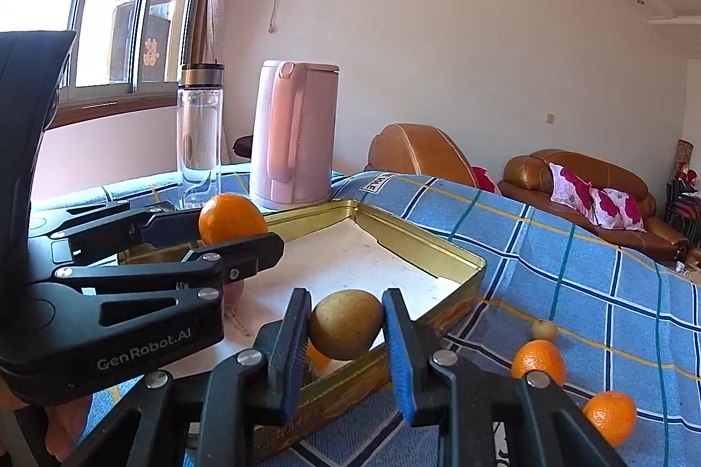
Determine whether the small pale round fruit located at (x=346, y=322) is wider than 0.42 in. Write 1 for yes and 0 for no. 1
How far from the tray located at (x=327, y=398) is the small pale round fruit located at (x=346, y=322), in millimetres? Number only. 76
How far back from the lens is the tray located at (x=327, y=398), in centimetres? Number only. 14.7
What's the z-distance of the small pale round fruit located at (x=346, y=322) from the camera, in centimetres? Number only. 10.2
